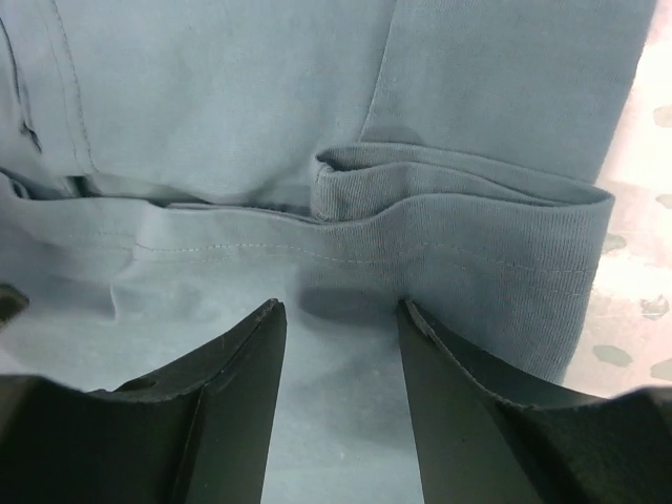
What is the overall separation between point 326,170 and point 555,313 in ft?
0.277

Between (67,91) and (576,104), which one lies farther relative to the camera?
(67,91)

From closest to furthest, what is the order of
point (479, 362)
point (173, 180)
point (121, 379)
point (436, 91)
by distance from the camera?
point (479, 362) → point (436, 91) → point (173, 180) → point (121, 379)

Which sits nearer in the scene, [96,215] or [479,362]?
[479,362]

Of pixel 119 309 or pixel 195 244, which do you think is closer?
pixel 195 244

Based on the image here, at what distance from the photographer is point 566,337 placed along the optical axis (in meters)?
0.129

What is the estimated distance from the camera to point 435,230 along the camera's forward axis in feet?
0.430

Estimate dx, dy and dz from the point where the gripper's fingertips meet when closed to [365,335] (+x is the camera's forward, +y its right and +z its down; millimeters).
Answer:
(9, 10, 12)

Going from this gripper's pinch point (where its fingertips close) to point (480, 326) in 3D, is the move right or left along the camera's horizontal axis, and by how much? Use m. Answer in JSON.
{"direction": "right", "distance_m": 0.047}

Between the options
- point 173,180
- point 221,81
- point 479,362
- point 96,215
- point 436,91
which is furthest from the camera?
point 96,215

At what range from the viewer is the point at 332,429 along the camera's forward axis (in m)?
0.180

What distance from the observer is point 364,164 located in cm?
13.1

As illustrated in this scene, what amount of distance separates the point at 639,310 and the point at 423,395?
2.99 inches

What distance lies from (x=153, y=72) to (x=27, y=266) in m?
0.135

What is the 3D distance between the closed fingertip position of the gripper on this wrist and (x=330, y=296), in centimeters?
0.8

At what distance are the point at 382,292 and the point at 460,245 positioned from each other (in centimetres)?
3.3

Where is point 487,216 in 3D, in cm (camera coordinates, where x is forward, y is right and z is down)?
(12.3, 4.3, -1.2)

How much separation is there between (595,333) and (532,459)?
99mm

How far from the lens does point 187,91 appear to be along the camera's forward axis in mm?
143

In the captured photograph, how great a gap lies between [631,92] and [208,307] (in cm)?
16.7

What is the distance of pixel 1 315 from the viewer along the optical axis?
0.152 metres

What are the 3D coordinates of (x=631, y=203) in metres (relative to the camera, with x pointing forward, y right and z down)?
(0.116, 0.081, -0.016)

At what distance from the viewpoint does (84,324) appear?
21.1 centimetres

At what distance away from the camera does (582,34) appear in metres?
0.101

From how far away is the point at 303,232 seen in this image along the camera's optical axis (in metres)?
0.146

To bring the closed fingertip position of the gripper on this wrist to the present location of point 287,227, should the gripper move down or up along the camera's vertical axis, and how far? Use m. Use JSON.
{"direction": "up", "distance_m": 0.029}

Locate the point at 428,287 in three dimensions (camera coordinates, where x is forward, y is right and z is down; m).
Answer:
(0.142, 0.029, 0.010)
